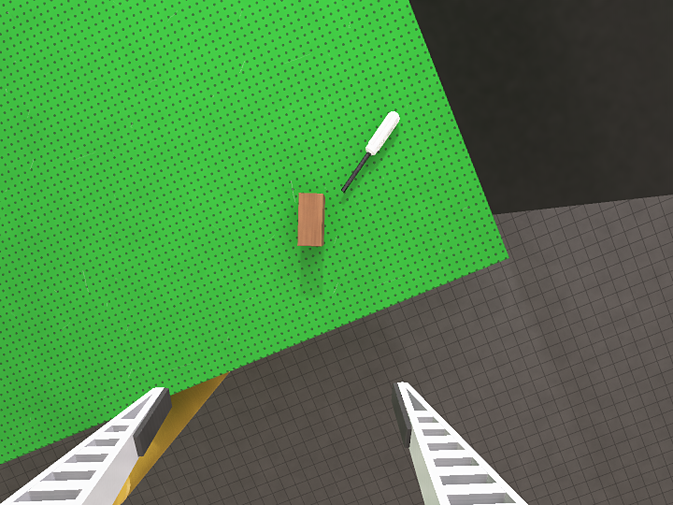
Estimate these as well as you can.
The gripper is lined up with the block at <311, 219> once it moves 1 centimeter right and 2 centimeters up.
To line the gripper up with the screwdriver at <376, 143>, it needs to move 10 centimeters right.
Along where the gripper points, the separation between its tips and the block at <311, 219> is 29 centimeters.
Pixel <278, 286> sits 33 centimeters from the gripper's fingertips.
